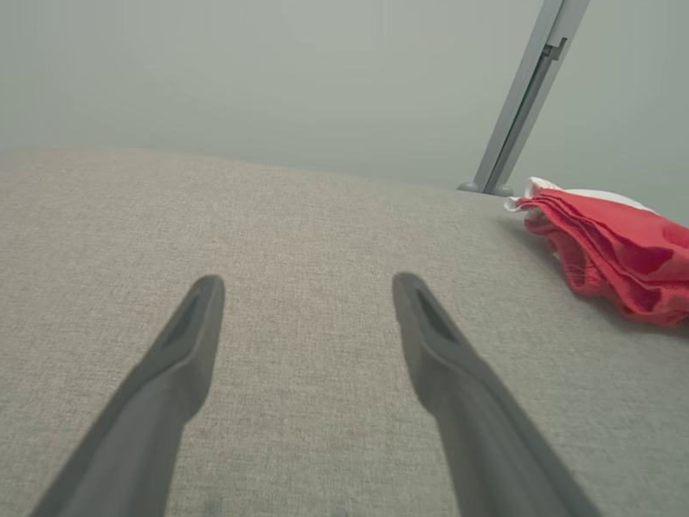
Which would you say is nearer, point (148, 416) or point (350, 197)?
point (148, 416)

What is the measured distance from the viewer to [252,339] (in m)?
0.216

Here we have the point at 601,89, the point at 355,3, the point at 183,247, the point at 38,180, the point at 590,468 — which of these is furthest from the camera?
the point at 601,89

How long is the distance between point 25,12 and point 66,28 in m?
0.062

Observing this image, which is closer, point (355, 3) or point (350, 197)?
point (350, 197)

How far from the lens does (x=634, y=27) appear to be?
0.688m

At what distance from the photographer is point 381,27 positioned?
66.0cm

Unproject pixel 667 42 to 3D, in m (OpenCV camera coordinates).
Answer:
(0.530, -0.355, 0.702)

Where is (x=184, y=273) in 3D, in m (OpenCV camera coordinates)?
(-0.097, 0.009, 0.250)

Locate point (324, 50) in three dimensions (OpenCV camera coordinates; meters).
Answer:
(-0.033, -0.333, 0.672)

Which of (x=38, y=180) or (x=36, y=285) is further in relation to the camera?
(x=38, y=180)

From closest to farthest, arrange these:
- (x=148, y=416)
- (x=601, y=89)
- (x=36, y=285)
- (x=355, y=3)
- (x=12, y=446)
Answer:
1. (x=148, y=416)
2. (x=12, y=446)
3. (x=36, y=285)
4. (x=355, y=3)
5. (x=601, y=89)

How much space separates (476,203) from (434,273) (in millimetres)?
161

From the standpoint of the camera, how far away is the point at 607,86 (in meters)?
0.739

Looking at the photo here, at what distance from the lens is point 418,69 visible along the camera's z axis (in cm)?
69.9

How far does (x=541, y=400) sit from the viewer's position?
219 mm

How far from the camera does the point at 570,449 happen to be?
0.657ft

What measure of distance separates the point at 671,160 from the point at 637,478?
0.841 m

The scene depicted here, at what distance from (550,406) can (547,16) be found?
0.677 metres

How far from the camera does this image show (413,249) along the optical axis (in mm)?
313

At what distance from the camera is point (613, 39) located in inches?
27.48

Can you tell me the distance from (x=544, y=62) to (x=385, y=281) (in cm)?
63.4

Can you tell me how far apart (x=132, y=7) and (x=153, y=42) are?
0.055m
